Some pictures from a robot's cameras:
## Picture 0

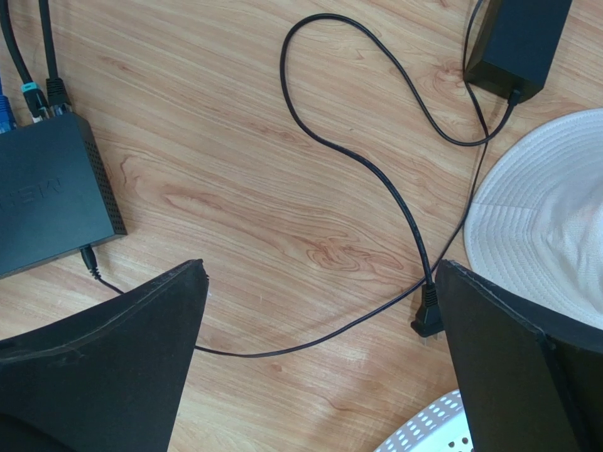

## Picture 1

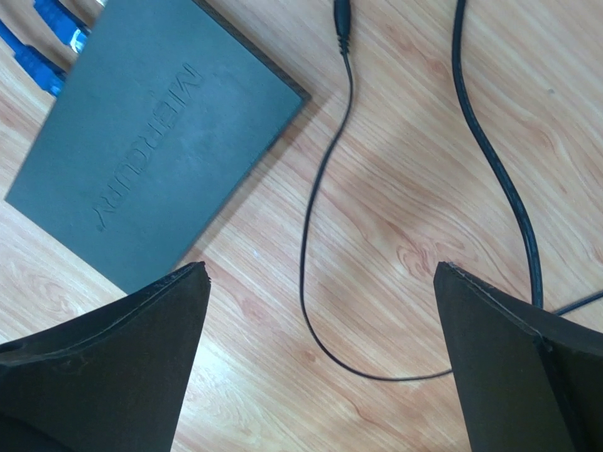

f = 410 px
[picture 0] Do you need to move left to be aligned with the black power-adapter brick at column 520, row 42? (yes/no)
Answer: No
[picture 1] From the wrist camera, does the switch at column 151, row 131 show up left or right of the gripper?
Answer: Left
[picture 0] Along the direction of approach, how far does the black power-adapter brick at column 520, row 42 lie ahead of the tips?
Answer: 23.9 centimetres
